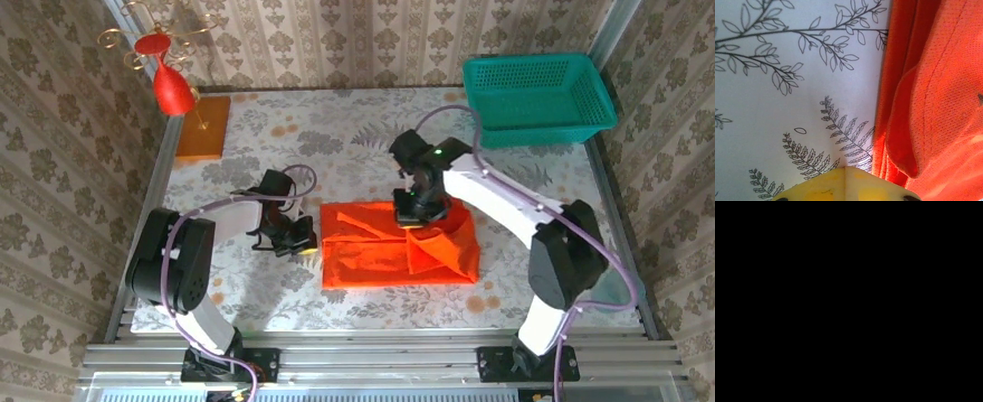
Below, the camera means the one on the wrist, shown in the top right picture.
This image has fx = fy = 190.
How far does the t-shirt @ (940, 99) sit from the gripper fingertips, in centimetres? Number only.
5.8
